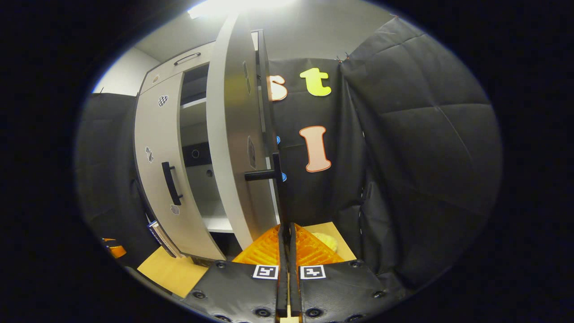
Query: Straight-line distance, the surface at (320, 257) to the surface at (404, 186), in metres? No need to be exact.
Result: About 0.71 metres.
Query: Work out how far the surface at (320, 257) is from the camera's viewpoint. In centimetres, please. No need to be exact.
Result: About 8 centimetres.
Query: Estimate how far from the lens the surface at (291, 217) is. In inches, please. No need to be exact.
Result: About 36 inches.
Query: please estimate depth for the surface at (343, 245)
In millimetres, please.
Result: About 613 millimetres.
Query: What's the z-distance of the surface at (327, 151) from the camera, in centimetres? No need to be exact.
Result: About 91 centimetres.
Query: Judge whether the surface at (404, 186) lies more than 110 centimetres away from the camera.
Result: Nope.
